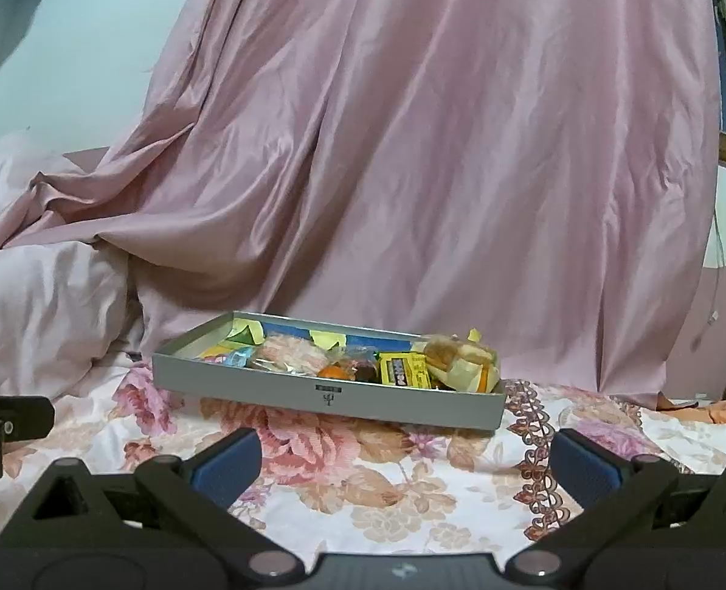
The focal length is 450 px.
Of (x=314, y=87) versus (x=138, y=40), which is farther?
(x=138, y=40)

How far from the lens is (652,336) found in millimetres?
681

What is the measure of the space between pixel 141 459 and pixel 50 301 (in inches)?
7.65

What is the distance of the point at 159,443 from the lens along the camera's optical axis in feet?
1.36

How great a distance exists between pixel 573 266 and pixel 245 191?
0.55 metres

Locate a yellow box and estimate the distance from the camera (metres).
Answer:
[405, 371], 0.450 metres

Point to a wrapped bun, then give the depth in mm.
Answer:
[460, 360], 420 mm

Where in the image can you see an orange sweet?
(334,371)

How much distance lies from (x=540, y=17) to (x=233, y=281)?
66.3 centimetres

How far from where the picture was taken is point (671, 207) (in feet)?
2.08

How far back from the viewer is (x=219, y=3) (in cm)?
61.9

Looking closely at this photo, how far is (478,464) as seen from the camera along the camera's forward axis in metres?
0.39

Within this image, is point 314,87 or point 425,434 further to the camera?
point 314,87

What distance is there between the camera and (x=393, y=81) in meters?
0.71

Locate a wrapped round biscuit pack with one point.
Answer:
(290,357)

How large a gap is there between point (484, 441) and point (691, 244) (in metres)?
0.56

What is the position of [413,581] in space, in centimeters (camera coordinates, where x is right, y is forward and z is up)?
(0.6, 4.9, -3.6)

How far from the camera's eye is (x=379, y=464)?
0.41 meters

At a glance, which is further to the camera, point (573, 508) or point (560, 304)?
point (560, 304)

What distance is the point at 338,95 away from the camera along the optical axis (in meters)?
0.64

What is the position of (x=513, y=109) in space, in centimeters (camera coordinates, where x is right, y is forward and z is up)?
(23.3, 64.9, 30.2)
